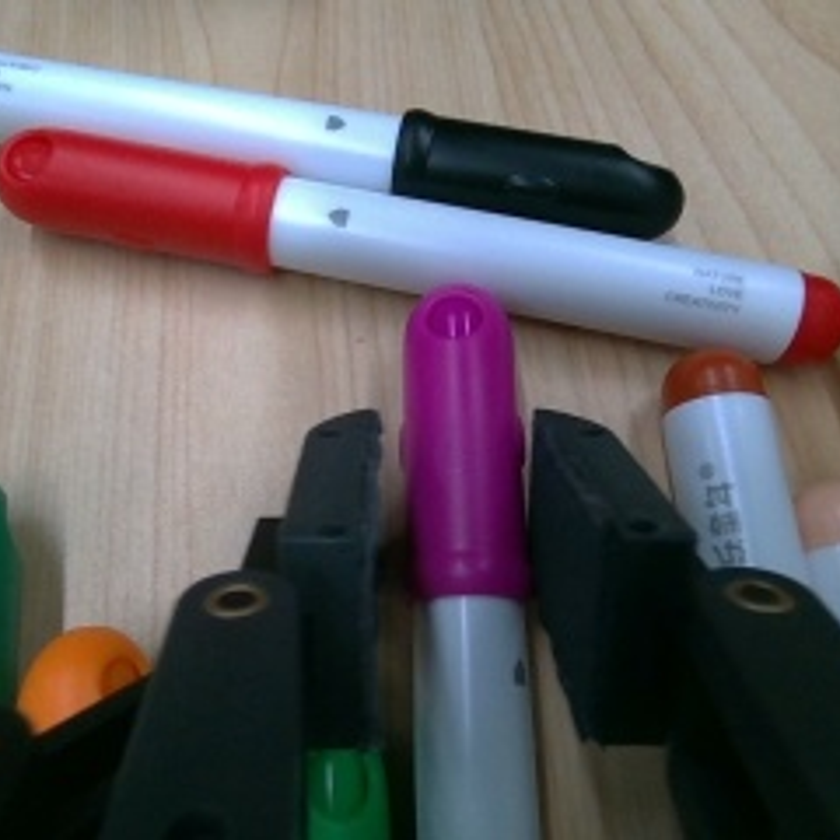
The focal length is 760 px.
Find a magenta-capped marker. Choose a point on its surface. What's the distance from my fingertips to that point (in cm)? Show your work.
Where the fingertips would meet: pixel (450, 464), depth ≈ 11.2 cm
Magenta-capped marker: pixel (460, 414), depth ≈ 8.6 cm
Ahead = object depth − fingertip depth = 8.6 − 11.2 = -2.6 cm
Right of the fingertips ≈ -0.1 cm
Down from the fingertips ≈ -0.7 cm
Straight-line distance = √(ahead² + right² + down²) = √((-2.6)² + (-0.1)² + (-0.7)²) = 2.7 cm
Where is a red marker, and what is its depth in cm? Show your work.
Location: (99, 187)
Edges: (413, 292), (428, 205)
Apparent size = √((428 − 413)² + (292 − 205)²) = 88 px
True size ≈ 1.3 cm
Distance from the camera = focal length × true size / apparent size = 760 × 1.3 / 88 = 11.2 cm
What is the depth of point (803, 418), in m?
0.122
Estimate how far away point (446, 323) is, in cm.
10.2
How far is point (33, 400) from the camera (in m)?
0.118
